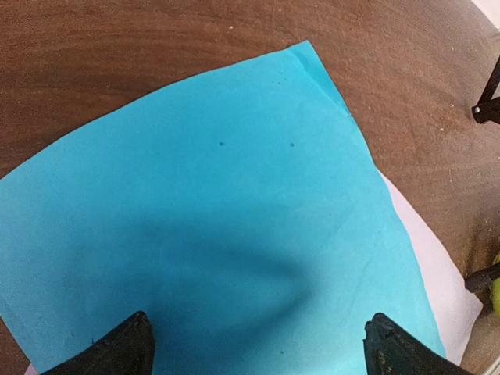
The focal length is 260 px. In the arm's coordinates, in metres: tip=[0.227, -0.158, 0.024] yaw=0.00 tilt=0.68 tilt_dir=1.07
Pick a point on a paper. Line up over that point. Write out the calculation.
Paper: at (221, 207)
Going straight down, the gripper lands at: (247, 320)
Error right in the picture ≈ -0.012 m
Error up in the picture ≈ 0.050 m
Picture right, in the arm's axes = (cos(yaw), sin(yaw)) = (cos(0.00), sin(0.00)) = (1.000, 0.000)
Picture up, in the arm's axes = (-sin(yaw), cos(yaw)) = (0.000, 1.000)
Move = error right × picture right + error up × picture up = -0.012 × (1.000, 0.000) + 0.050 × (0.000, 1.000) = (-0.012, 0.050) m
New position = tip + move = (0.227, -0.158) + (-0.012, 0.050) = (0.215, -0.108) m
Distance to move = √((-0.012)² + 0.050²) = 0.051 m
Lined up to begin with (within 0.02 m)? 0.051 ≥ 0.02, so no
